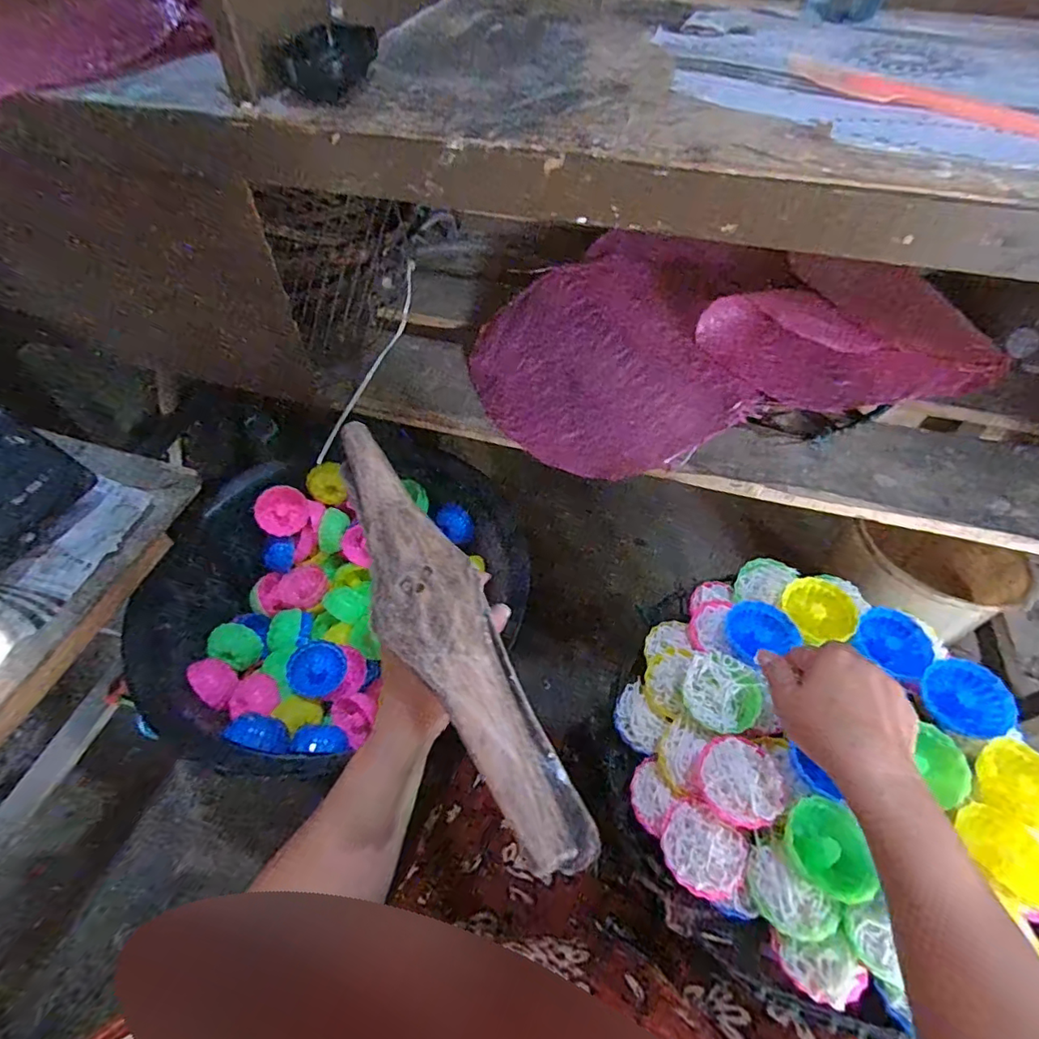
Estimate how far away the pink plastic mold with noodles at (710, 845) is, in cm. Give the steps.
Edges: (664, 827), (743, 882)
True size ~ 6.8 cm
Size in pixels = sqrt((743 - 664)**2 + (882 - 827)**2) = 96 px
Focal length ~ 530 px
Distance = focal length * true size / size in pixels = 530 * 6.8 / 96 = 37.5 cm
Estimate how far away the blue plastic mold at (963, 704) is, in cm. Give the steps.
Edges: (920, 698), (1015, 699)
True size ~ 7.7 cm
Size in pixels = sqrt((1015 - 920)**2 + (699 - 698)**2) = 95 px
Distance = focal length * true size / size in pixels = 530 * 7.7 / 95 = 43.0 cm
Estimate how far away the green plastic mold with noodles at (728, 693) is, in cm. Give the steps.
Edges: (681, 692), (765, 692)
True size ~ 6.8 cm
Size in pixels = 765 - 681 = 84 px
Distance = focal length * true size / size in pixels = 530 * 6.8 / 84 = 42.9 cm
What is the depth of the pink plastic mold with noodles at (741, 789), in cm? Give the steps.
Edges: (739, 736), (739, 829)
True size ~ 6.8 cm
Size in pixels = 829 - 736 = 93 px
Distance = focal length * true size / size in pixels = 530 * 6.8 / 93 = 38.8 cm
